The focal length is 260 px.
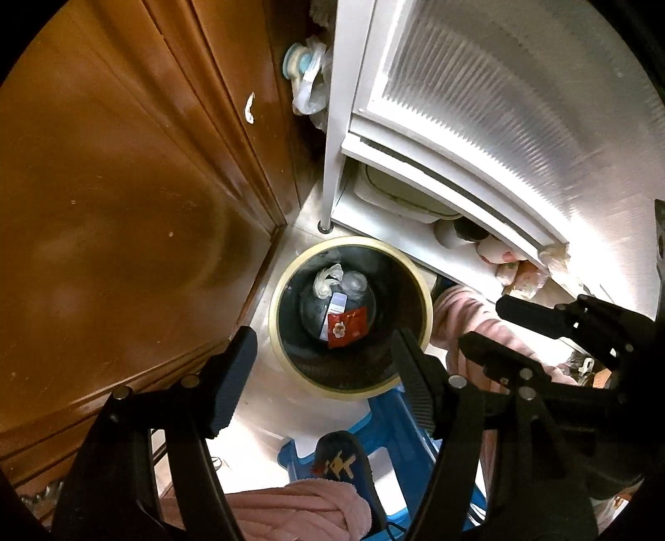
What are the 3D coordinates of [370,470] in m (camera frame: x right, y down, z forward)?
(0.076, 0.361, 0.329)

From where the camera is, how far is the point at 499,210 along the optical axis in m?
0.194

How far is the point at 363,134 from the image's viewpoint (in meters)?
0.198

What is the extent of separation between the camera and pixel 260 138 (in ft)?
0.683

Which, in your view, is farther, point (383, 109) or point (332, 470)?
point (332, 470)

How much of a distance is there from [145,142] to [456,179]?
8.78 inches

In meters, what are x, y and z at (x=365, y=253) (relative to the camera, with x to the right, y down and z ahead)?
(0.063, -0.013, 0.425)

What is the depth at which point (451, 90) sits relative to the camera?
0.401 feet

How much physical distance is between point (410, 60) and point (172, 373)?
347mm

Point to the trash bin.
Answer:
(286,358)

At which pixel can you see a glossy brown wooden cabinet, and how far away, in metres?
(125, 186), 0.093 metres

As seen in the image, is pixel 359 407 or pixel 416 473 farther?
pixel 359 407

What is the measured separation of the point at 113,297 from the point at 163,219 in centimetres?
5.9

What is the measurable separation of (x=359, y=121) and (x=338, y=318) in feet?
1.392

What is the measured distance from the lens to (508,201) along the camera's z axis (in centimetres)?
17.6

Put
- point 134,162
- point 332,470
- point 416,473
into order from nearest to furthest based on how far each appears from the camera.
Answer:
1. point 134,162
2. point 416,473
3. point 332,470

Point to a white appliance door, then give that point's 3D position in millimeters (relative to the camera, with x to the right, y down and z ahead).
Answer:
(498,124), at (114, -92, 125)

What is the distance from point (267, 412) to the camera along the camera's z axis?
1.793 feet

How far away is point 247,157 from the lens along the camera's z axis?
20.7 centimetres

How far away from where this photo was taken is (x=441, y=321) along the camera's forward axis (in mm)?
500
